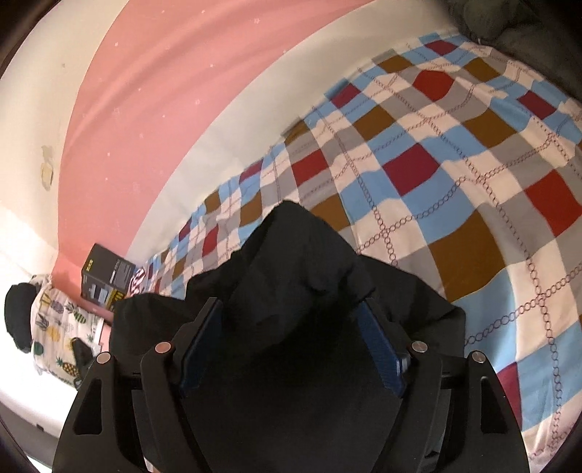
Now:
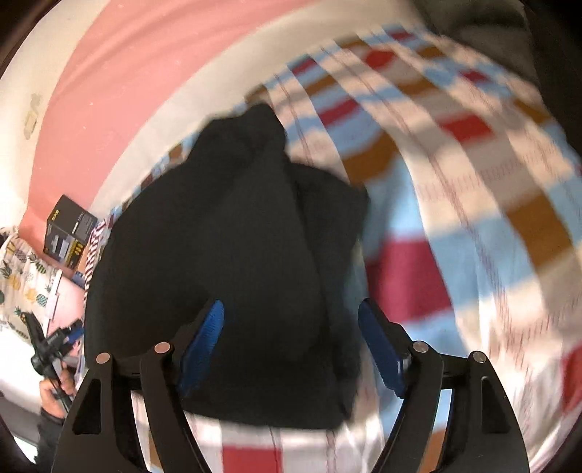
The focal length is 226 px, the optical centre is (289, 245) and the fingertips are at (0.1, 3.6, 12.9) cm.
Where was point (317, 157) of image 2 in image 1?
[399, 245]
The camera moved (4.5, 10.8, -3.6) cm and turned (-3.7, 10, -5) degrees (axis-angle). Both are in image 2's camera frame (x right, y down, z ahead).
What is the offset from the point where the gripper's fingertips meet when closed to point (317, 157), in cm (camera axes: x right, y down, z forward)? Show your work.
Match in image 1: (399, 245)
Lens distortion: too large to triangulate
Depth by eye ~ 29.1 cm
Right of the camera ~ 3.8 cm
Down from the camera ~ -12.1 cm
From the fingertips = (right, down, depth) - fingertips = (3.8, -12.1, 29.1) - (0.1, 3.6, 12.9) = (3.7, -15.7, 16.2) cm
Would closing now pinch that exact spot? no
